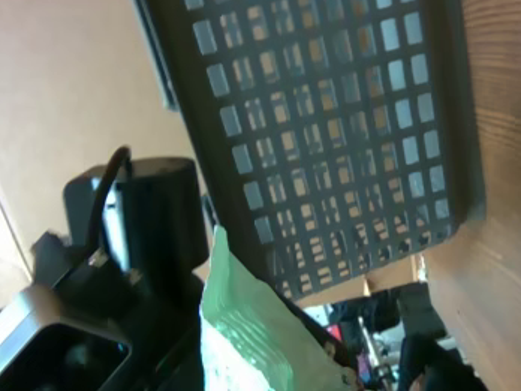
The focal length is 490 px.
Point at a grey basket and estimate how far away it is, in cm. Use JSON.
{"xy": [315, 77], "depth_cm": 44.2}
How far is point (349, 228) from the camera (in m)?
0.502
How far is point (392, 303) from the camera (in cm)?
343.2
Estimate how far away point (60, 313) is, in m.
0.165
